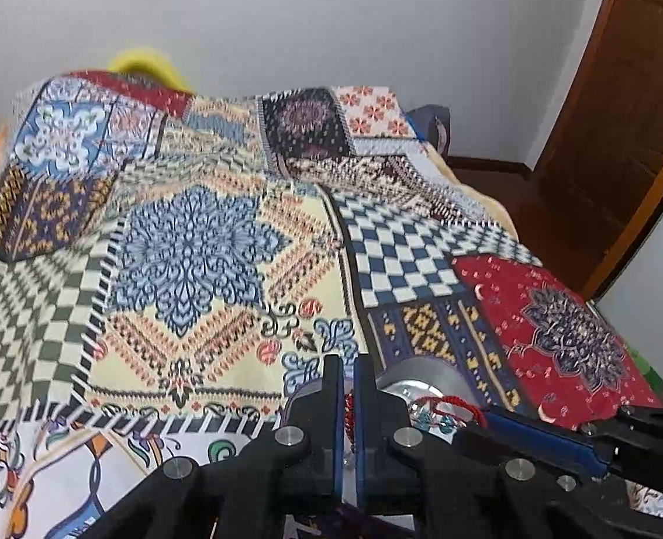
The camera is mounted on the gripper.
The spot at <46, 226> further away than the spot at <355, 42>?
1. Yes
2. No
2
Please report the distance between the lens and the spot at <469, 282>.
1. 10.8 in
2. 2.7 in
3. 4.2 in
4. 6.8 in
1
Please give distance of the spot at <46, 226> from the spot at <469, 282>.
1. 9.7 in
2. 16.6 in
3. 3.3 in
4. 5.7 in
2
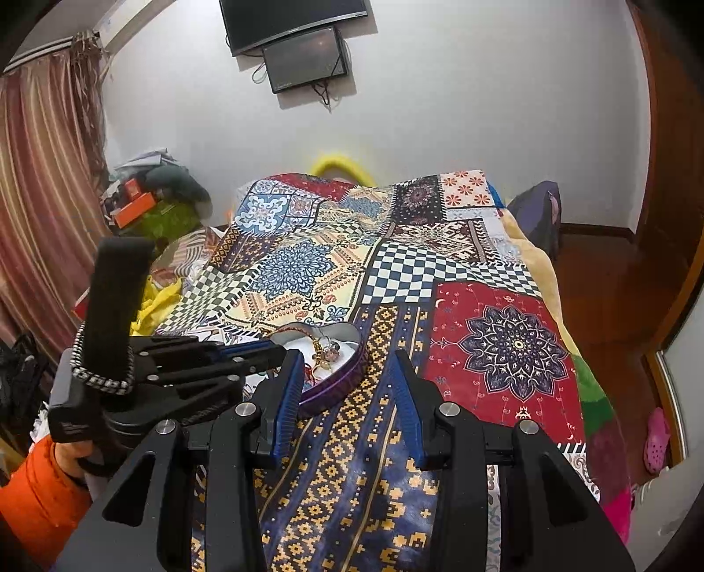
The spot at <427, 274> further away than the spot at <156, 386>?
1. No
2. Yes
2
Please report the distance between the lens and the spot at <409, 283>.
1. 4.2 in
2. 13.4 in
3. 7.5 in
2
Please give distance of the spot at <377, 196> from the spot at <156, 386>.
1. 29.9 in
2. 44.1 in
1
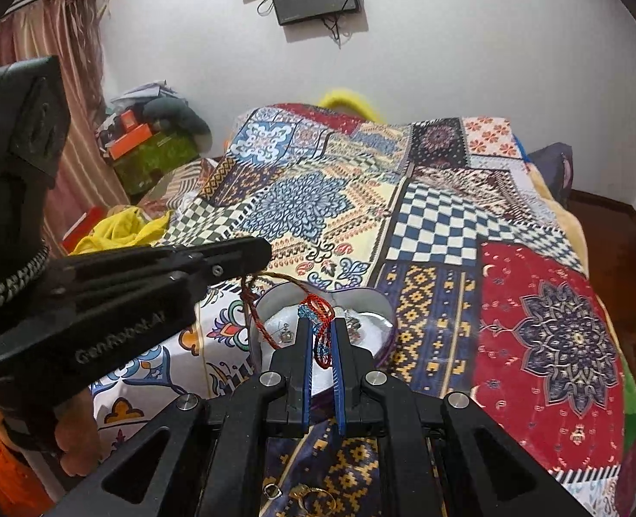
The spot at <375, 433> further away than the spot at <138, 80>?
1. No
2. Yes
1
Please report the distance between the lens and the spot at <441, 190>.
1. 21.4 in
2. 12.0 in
2
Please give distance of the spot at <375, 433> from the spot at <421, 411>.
0.6 in
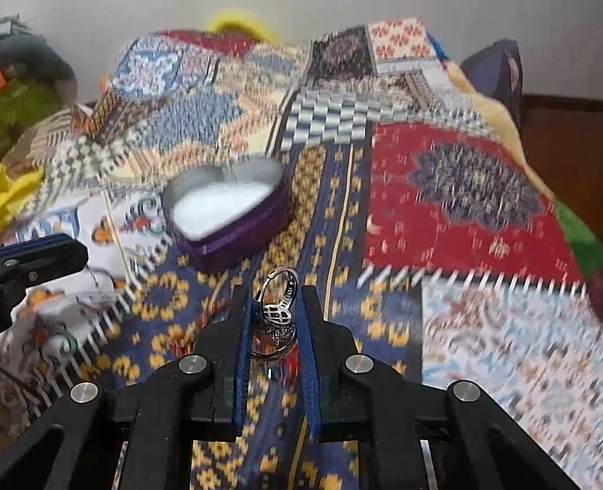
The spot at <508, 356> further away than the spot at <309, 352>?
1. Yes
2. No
1
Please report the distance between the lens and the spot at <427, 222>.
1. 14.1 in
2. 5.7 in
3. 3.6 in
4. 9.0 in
4
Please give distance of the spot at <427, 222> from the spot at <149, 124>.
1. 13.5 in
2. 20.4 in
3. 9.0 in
1
